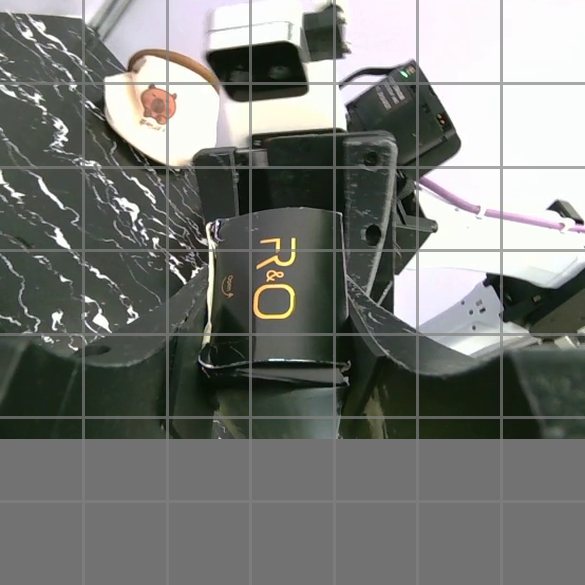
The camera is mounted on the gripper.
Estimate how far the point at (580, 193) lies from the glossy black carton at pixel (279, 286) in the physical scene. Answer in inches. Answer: 32.2 inches
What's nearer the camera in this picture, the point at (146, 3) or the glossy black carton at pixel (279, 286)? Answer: The glossy black carton at pixel (279, 286)
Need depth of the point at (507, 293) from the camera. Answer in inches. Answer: 17.7 inches
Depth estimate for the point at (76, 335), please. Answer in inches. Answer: 16.9 inches
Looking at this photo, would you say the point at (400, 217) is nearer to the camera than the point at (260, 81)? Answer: No
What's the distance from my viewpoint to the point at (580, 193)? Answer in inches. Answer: 29.0 inches
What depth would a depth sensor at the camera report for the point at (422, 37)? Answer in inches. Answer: 27.5 inches
